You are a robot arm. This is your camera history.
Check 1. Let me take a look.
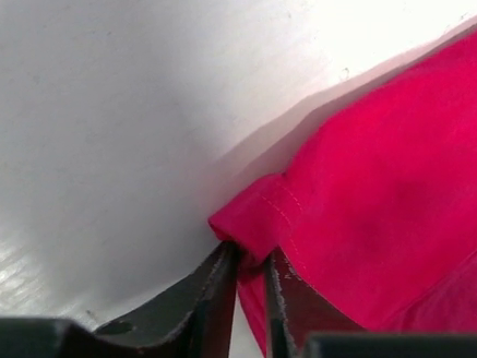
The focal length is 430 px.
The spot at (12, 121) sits 4.3 in from the camera.
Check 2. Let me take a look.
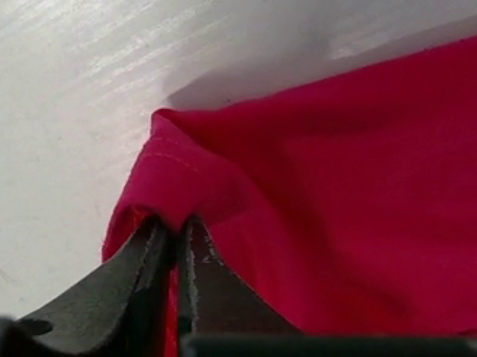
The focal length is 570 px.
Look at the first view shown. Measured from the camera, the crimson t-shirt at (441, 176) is 7.0 in away.
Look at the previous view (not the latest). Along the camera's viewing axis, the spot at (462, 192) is 7.3 in out.
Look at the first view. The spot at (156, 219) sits 5.3 in from the camera.
